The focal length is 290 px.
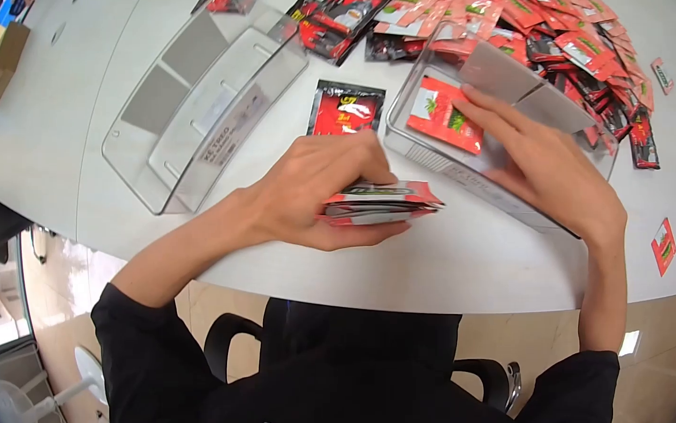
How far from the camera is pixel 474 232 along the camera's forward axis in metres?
0.263

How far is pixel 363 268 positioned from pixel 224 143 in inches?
6.91

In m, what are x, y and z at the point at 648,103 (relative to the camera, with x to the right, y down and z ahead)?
(0.464, -0.172, 0.224)

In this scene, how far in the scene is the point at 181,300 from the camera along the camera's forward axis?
102.1 centimetres

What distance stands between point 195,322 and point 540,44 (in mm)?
1309

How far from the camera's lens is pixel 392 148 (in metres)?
0.271

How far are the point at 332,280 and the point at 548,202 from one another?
20.6cm

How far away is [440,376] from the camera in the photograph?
1.413 feet

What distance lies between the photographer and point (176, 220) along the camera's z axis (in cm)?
27.9

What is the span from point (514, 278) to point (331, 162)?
22.8 cm

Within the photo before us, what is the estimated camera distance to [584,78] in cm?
22.9

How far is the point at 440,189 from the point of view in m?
0.266

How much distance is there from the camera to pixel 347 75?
277 mm

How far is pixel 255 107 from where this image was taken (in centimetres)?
25.5

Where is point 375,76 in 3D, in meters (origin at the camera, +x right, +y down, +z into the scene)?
(0.034, -0.139, 0.276)

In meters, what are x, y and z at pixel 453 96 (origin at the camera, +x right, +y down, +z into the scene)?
(0.112, -0.117, 0.260)
